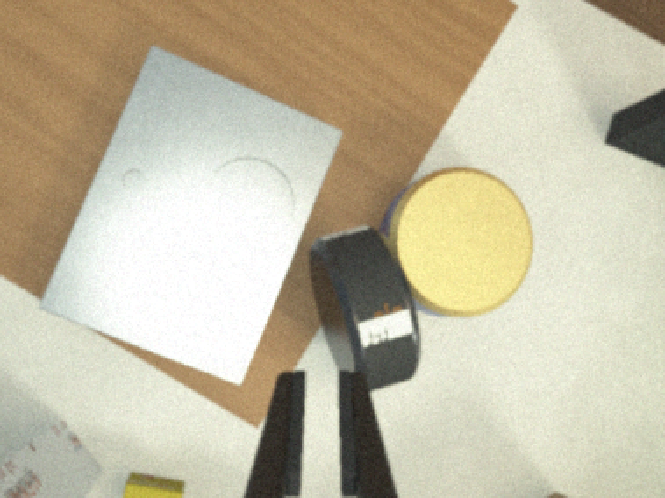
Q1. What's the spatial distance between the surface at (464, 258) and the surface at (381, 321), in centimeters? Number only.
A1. 8.4

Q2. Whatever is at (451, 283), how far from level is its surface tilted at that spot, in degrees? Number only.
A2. 0

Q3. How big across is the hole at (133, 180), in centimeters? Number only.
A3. 1.2

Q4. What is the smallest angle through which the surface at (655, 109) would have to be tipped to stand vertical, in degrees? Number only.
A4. 0

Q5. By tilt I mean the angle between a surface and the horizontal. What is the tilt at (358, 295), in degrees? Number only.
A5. 13

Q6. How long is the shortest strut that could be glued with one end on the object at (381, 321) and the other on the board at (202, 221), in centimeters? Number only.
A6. 1.0

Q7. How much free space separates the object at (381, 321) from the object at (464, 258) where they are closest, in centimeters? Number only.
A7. 0.8

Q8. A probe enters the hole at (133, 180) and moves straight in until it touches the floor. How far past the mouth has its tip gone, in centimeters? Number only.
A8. 0.5

